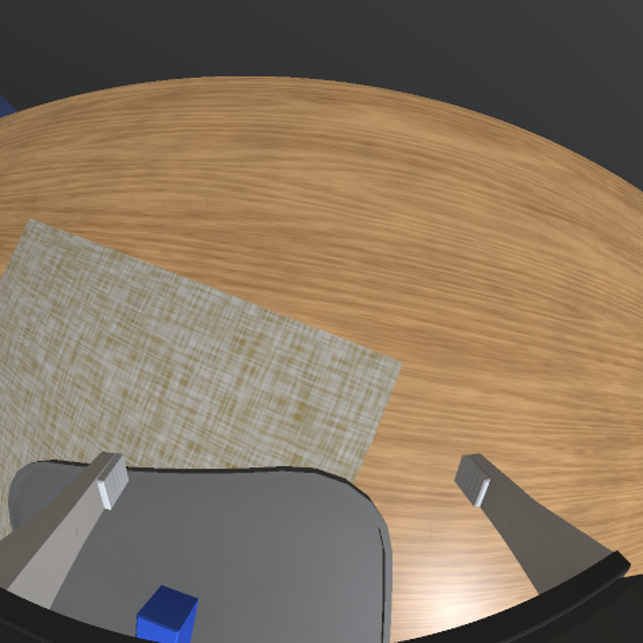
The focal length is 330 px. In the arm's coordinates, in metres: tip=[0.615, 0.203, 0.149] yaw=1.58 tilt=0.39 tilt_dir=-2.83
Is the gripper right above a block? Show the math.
Block: pixel (166, 616)
Spot straight below the gripper: (304, 437)
Gap right in the picture ≈ -0.064 m
Gap up in the picture ≈ -0.099 m
Picture right, in the arm's axes = (cos(yaw), sin(yaw)) = (cos(1.58), sin(1.58)) = (-0.009, 1.000)
Picture up, in the arm's axes = (-sin(yaw), cos(yaw)) = (-1.000, -0.009)
Move = gap right × picture right + gap up × picture up = -0.064 × (-0.009, 1.000) + (-0.099) × (-1.000, -0.009) = (0.100, -0.063) m
Target = tip + move = (0.615, 0.203) + (0.100, -0.063) = (0.715, 0.140) m
Length of the move = √(0.100² + (-0.063)²) = 0.118 m
Lined up (within 0.02 m)? 0.118 ≥ 0.02, so no
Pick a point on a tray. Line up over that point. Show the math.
Tray: pixel (228, 552)
Spot straight below the gripper: (304, 437)
Gap right in the picture ≈ -0.037 m
Gap up in the picture ≈ -0.066 m
Picture right, in the arm's axes = (cos(yaw), sin(yaw)) = (cos(1.58), sin(1.58)) = (-0.009, 1.000)
Picture up, in the arm's axes = (-sin(yaw), cos(yaw)) = (-1.000, -0.009)
Move = gap right × picture right + gap up × picture up = -0.037 × (-0.009, 1.000) + (-0.066) × (-1.000, -0.009) = (0.066, -0.036) m
Target = tip + move = (0.615, 0.203) + (0.066, -0.036) = (0.681, 0.167) m
Length of the move = √(0.066² + (-0.036)²) = 0.075 m
Already lined up (within 0.02 m)? 0.075 ≥ 0.02, so no
